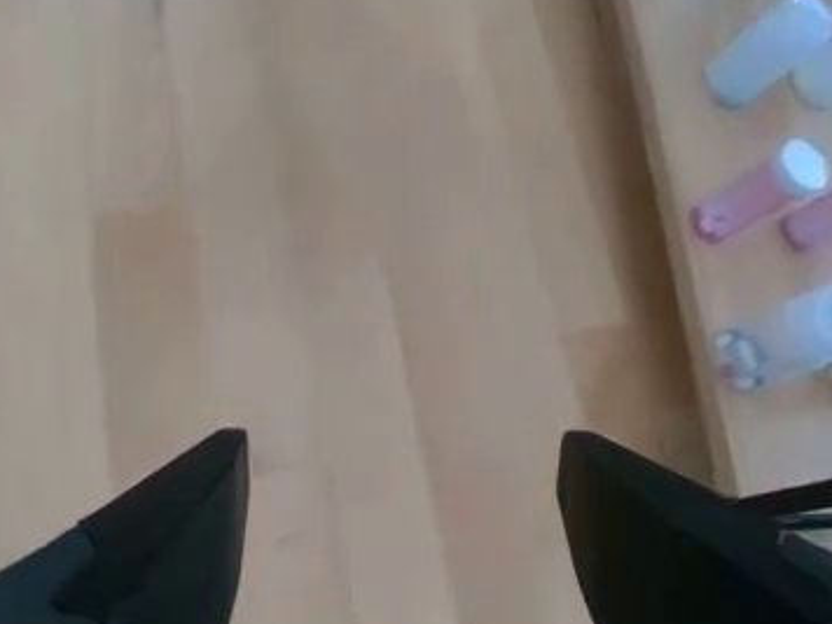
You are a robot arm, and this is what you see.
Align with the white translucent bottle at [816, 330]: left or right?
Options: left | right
right
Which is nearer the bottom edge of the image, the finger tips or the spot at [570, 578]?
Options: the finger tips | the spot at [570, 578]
the spot at [570, 578]
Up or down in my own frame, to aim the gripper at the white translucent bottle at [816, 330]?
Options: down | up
down
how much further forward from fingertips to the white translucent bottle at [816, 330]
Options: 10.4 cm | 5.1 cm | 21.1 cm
21.1 cm
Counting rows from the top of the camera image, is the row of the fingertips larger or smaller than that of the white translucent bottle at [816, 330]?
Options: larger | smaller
larger
